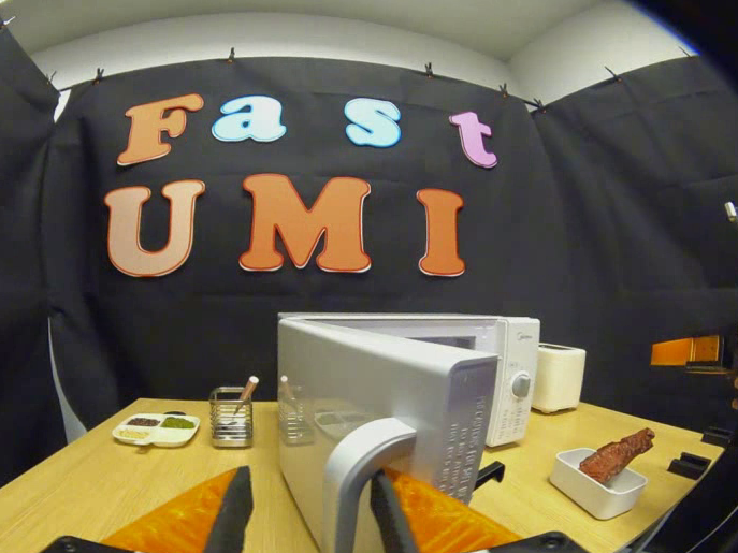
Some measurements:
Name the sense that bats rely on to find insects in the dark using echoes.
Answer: Bats rely on their hearing to find insects by echolocation.
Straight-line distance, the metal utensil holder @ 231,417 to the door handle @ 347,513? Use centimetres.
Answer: ~52.1 centimetres
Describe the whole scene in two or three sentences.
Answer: A white microwave sits on a light wooden table, with its door swung towards the camera and orange-padded gripper fingers around the door's handle. A divided dish and a metal holder are to the left, while a white box-shaped item and a white bowl with a reddish-brown, meat-like object are to the right. Behind the table, dark cloth carries big colourful letters reading "Fast UMI".
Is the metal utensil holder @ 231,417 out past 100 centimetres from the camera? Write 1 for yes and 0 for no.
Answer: 0
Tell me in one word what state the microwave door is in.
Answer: Open
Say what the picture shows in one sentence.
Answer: A gripper with orange pads is at the handle of a white microwave on a wooden table, in front of a black backdrop with large letters on it.
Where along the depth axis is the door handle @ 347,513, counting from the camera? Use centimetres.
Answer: Its depth is about 10.5 centimetres.
